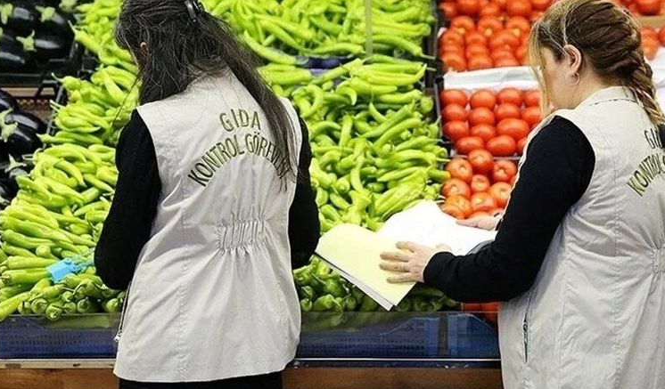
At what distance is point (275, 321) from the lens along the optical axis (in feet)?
8.76

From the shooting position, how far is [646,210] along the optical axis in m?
2.44

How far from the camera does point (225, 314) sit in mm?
2575

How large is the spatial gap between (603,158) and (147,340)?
3.82ft

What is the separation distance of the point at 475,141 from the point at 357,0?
1069 millimetres

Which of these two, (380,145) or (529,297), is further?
(380,145)

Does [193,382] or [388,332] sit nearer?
[193,382]

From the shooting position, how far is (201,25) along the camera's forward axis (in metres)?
2.50

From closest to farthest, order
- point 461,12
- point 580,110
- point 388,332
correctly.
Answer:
1. point 580,110
2. point 388,332
3. point 461,12

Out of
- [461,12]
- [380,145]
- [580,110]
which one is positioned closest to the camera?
[580,110]

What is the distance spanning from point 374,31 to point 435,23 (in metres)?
0.51

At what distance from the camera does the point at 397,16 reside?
495 cm

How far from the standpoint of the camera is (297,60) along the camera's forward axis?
460 centimetres

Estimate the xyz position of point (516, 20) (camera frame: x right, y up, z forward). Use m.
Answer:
(0.90, 0.85, 5.16)

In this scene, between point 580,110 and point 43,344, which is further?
point 43,344

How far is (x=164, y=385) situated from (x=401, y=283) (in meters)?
0.73

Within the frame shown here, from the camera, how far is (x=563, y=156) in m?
2.35

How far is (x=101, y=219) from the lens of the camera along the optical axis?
3.64 meters

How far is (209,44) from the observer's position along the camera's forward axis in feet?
8.28

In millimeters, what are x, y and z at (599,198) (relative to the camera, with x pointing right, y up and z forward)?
(606, -10, 2394)

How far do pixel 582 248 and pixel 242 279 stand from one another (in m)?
0.82

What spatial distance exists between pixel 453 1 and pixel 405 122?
4.59 feet

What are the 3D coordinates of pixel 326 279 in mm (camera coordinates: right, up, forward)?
(-18, -262, 3226)
